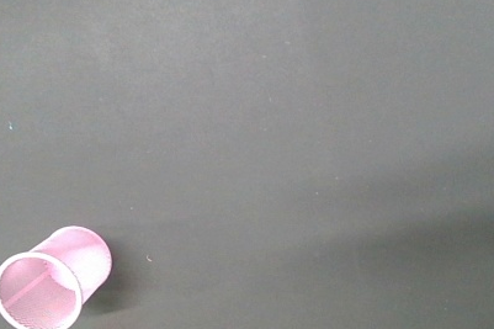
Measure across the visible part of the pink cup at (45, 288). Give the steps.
True size ≈ 12.5 cm
Edge pixels: (1, 314), (109, 252)
Apparent size = sqrt((109 - 1)^2 + (314 - 252)^2) = 125 px
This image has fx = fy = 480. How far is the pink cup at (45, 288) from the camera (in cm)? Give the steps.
Depth = focal length * true size / apparent size = 480 * 12.5 / 125 = 48.0 cm
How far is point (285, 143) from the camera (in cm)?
51.4
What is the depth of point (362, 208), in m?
0.527
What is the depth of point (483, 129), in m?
0.499
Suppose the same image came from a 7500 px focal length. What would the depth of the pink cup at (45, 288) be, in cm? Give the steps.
Depth = focal length * true size / apparent size = 7500 * 12.5 / 125 = 750.0 cm
